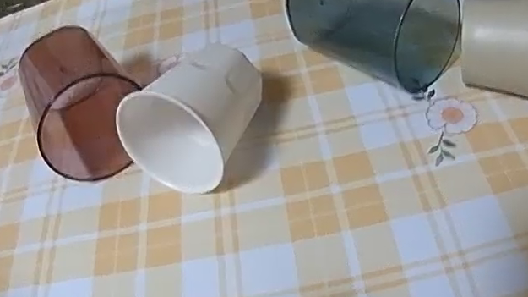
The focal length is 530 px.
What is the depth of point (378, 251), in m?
0.24
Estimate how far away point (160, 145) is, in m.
0.29
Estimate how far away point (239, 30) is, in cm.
38.5
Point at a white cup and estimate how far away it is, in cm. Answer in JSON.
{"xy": [172, 146], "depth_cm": 28.9}
